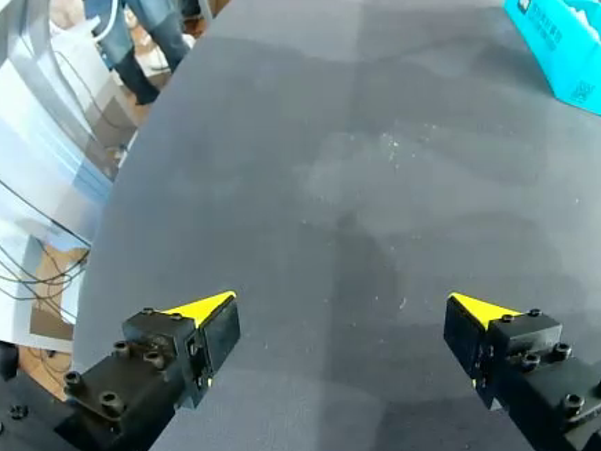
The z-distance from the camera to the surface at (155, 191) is 12 inches.
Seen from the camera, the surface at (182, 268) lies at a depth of 11 inches.
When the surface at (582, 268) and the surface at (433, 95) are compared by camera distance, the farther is the surface at (433, 95).
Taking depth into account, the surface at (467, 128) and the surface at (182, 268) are 14 inches apart.
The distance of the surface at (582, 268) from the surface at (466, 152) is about 8 inches.
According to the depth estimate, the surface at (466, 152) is 11 inches from the camera.
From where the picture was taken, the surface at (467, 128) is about 12 inches away.
